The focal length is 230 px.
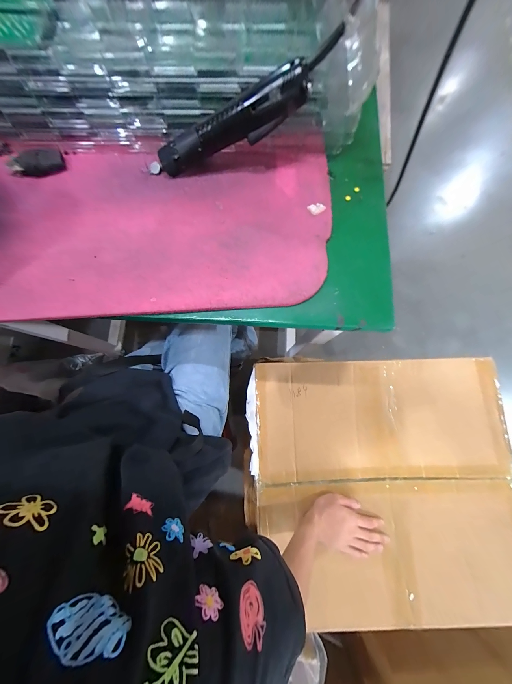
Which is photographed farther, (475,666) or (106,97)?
(475,666)

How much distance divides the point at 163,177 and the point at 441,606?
35.67 inches

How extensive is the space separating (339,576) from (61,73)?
0.930 m

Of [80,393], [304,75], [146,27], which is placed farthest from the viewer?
[80,393]

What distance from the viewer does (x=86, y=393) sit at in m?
0.431

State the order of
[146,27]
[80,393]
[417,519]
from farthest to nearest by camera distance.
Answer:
[417,519] > [80,393] > [146,27]

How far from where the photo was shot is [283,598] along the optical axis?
0.217 m

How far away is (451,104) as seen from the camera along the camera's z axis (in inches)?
59.94

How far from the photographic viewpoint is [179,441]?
1.240 feet

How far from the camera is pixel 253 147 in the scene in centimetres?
33.2

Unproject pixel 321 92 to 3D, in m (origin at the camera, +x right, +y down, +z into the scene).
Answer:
(0.082, -0.308, 0.290)

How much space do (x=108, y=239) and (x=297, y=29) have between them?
0.363 m

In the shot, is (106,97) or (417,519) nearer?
(106,97)

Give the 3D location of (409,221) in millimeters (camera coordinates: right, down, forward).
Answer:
(852, -670, 1299)

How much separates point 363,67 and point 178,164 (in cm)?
22.8

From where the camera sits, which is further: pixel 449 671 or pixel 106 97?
pixel 449 671

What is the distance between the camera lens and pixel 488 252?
1188 millimetres

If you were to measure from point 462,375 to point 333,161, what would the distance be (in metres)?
0.520

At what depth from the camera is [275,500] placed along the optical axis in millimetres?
504

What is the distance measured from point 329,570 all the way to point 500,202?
1.869 meters

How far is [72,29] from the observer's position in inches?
11.29

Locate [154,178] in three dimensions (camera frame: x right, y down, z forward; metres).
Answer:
(-0.145, -0.235, 0.336)

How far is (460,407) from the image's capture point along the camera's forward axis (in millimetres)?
521
